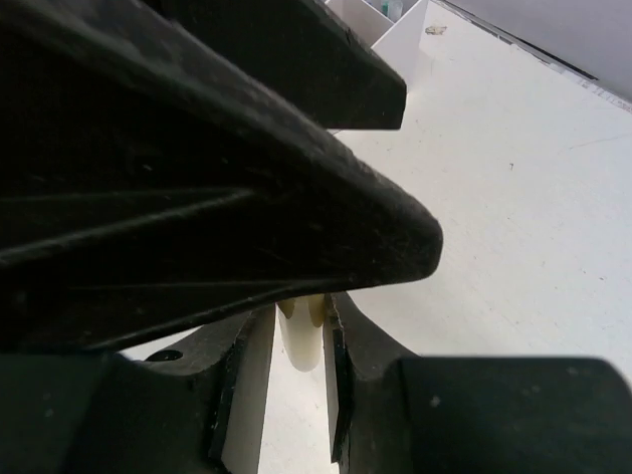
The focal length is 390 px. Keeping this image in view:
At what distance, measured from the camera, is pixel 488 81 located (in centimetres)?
52.0

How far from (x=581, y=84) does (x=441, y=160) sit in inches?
9.32

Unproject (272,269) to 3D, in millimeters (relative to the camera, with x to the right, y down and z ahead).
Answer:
(-8, 6, 74)

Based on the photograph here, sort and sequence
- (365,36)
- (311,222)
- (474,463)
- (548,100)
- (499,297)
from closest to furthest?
(474,463)
(311,222)
(499,297)
(365,36)
(548,100)

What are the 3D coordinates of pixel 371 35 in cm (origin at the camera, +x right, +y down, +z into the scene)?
(6.3, -23.0, 45.0)

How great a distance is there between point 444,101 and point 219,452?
52.4 cm

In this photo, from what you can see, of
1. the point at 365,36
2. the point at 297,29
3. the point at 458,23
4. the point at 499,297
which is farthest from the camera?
the point at 458,23

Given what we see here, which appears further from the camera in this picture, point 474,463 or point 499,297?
point 499,297

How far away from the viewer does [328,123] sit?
12.0 centimetres

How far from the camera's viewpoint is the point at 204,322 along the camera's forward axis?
2.91 inches

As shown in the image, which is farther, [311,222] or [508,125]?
[508,125]

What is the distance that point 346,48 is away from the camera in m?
0.104

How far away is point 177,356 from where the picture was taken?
7.4 centimetres

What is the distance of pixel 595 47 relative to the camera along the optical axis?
1.690 ft

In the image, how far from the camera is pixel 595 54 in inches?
20.47

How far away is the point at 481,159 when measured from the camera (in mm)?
457

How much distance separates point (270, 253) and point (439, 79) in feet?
1.760

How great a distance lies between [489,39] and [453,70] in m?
0.088

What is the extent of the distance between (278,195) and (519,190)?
43.8 cm

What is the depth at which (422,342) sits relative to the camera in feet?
1.173

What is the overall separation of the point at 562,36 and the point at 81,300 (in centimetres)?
67.3

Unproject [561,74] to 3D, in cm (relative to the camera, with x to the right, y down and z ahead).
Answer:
(32.5, -21.5, 51.7)

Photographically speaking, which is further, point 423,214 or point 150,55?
point 423,214
